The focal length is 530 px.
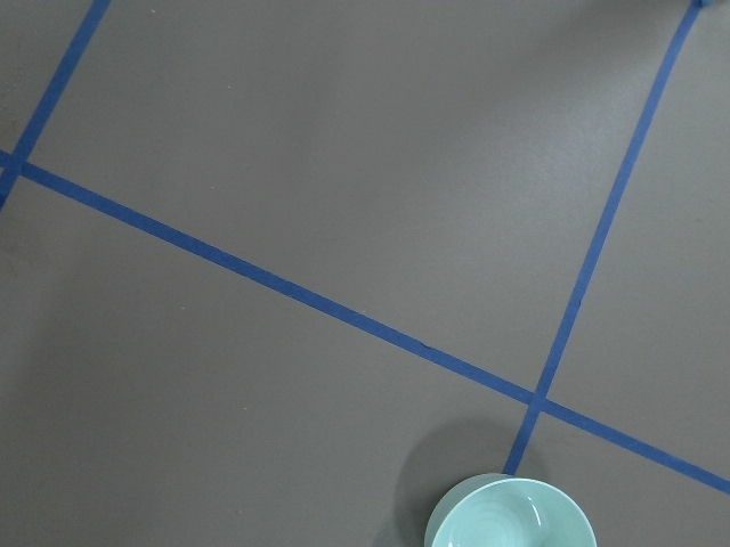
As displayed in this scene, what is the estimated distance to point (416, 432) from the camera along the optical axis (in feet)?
1.252

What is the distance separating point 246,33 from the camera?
14.69 inches

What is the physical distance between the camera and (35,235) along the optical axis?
348 millimetres

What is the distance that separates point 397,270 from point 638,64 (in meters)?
0.255

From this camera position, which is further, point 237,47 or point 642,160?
point 642,160

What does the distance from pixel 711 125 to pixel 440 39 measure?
232 mm

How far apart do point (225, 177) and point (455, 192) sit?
6.54 inches

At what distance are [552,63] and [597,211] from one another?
0.391 ft

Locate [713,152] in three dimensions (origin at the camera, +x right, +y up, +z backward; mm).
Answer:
(281, 100, -425)

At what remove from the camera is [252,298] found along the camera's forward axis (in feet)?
1.209

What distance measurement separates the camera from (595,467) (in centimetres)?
40.1

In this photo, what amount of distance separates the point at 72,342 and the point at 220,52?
0.222 metres

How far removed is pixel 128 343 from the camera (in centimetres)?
35.5

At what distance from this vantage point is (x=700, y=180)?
16.64 inches

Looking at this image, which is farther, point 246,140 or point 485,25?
point 485,25

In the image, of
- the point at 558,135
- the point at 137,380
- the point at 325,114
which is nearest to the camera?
the point at 137,380

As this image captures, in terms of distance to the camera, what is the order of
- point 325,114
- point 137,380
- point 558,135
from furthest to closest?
point 558,135 → point 325,114 → point 137,380

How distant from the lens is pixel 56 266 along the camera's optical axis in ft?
1.148

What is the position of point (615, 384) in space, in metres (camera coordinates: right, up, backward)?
(0.192, -0.083, -0.405)

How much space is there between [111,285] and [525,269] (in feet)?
0.964

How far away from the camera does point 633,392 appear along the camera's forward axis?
407 mm

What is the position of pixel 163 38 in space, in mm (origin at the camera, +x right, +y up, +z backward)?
(-139, 164, -365)

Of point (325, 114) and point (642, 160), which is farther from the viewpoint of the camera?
point (642, 160)
